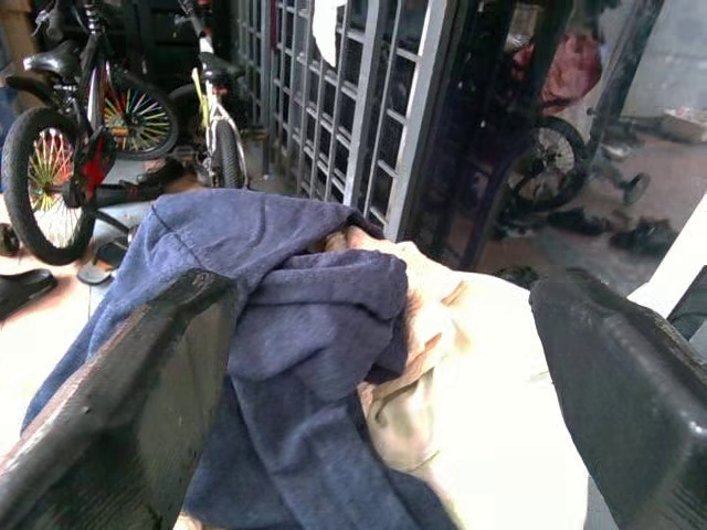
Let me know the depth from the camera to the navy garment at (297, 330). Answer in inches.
7.7 inches

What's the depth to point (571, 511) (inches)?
6.8 inches

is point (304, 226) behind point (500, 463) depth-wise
Yes

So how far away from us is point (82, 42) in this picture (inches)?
51.3 inches

